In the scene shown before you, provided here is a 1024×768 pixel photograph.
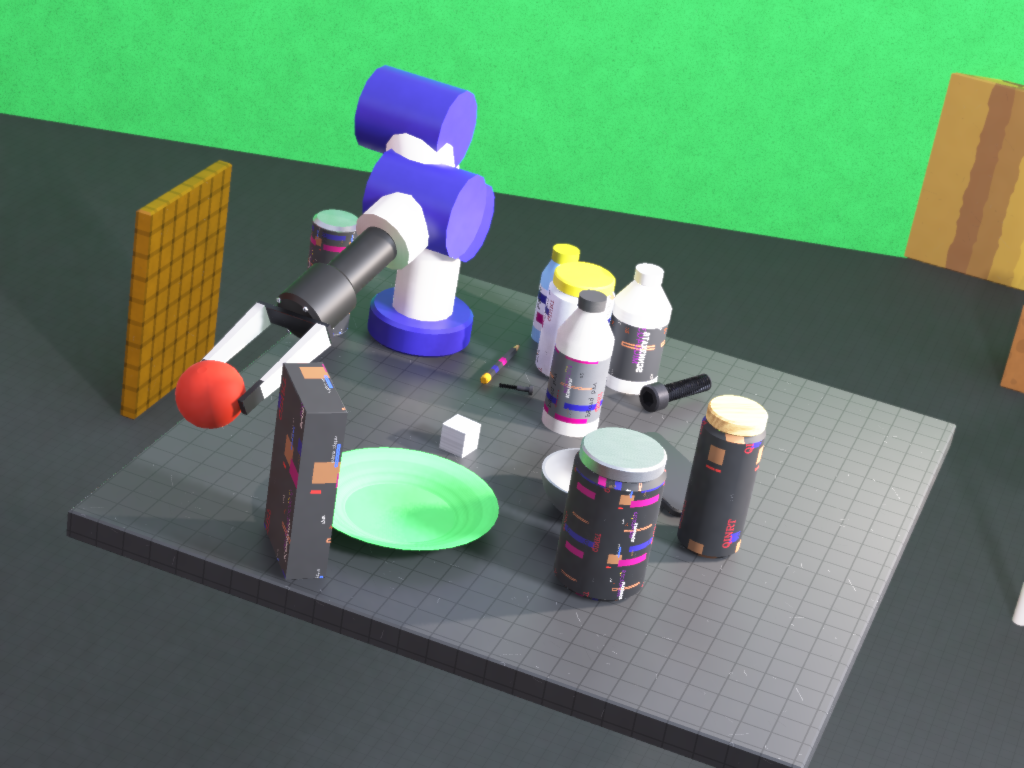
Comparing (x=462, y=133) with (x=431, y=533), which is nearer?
(x=431, y=533)

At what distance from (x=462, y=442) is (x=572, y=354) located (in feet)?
0.491

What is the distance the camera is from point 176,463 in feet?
6.777

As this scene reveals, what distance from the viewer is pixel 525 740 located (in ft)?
10.833

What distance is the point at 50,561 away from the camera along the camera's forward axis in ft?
11.602

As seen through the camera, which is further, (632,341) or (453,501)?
(632,341)

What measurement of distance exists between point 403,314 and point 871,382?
8.031 feet

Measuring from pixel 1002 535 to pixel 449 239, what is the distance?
7.456ft

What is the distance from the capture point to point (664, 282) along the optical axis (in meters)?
4.931

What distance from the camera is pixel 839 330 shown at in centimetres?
484.3

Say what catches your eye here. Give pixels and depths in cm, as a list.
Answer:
- jar [722,477]: 201.4 cm

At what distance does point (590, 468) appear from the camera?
1.912m

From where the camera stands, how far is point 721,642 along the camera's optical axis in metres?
1.934

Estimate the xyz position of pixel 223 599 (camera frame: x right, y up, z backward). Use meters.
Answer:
(-0.477, -0.356, -3.515)

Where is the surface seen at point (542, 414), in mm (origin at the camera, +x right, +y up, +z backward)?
(32, -32, -2259)

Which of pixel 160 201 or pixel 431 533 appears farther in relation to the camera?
pixel 160 201

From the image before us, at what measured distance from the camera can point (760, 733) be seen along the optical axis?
181.9cm

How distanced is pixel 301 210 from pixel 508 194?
56.3cm
